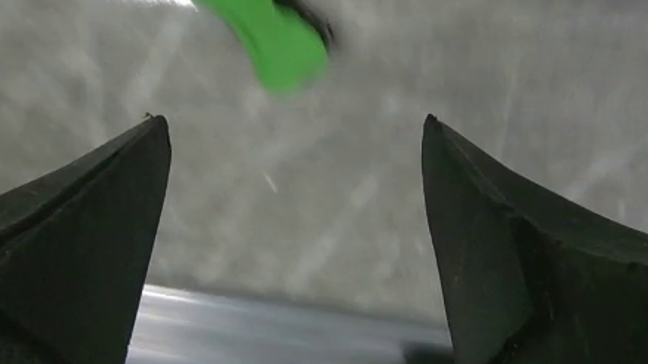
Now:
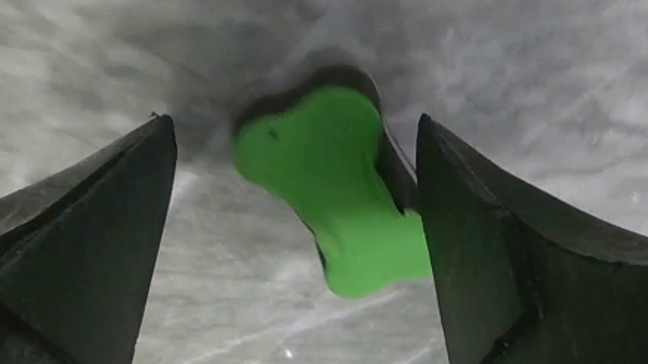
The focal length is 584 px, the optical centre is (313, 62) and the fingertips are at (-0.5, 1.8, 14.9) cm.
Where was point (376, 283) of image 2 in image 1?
[289, 79]
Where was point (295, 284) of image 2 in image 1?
[260, 116]
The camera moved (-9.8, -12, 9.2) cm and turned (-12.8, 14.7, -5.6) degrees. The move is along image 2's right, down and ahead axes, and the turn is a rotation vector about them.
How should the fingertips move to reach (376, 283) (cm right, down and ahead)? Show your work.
Match in image 1: (289, 79)
Lens distortion: small
With the camera's turn undone = (289, 79) rotated by (12.8, -14.7, 5.6) degrees = (136, -66)
Parallax in y = -66 − 283 = -349 px
Pixels from centre = -66 − 62 = -128 px
Depth = (focal length × move down − pixels from centre × move ahead) ÷ parallax = (584 × (-12) − (-128) × 9.2) ÷ (-349) = (-7008 − (-1177.6)) ÷ (-349) = -5830.4 ÷ (-349) = 16.7 cm
Right of the camera = (x − centre x) × depth ÷ focal length = (376 − 313) × 16.7 ÷ 584 = 1.8 cm
Down from the camera = (y − centre y) × depth ÷ focal length = (283 − 62) × 16.7 ÷ 584 = 6.3 cm
Offset = (right, down, depth) − fingertips = (1.8, 6.3, 16.7) − (-0.5, 1.8, 14.9) = (2.3, 4.5, 1.8) cm
If I closed now, would that point be between the fingertips? no
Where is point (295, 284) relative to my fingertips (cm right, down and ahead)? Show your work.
Match in image 1: (260, 116)
Lens distortion: small
With the camera's turn undone = (260, 116) rotated by (12.8, -14.7, 5.6) degrees = (102, -30)
Parallax in y = -30 − 284 = -314 px
Pixels from centre = -30 − 62 = -92 px
Depth = (focal length × move down − pixels from centre × move ahead) ÷ parallax = (584 × (-12) − (-92) × 9.2) ÷ (-314) = (-7008 − (-846.4)) ÷ (-314) = -6161.6 ÷ (-314) = 19.6 cm
Right of the camera = (x − centre x) × depth ÷ focal length = (295 − 313) × 19.6 ÷ 584 = -0.6 cm
Down from the camera = (y − centre y) × depth ÷ focal length = (284 − 62) × 19.6 ÷ 584 = 7.5 cm
Offset = (right, down, depth) − fingertips = (-0.6, 7.5, 19.6) − (-0.5, 1.8, 14.9) = (-0.1, 5.7, 4.7) cm
If I closed now, would that point be between the fingertips? no
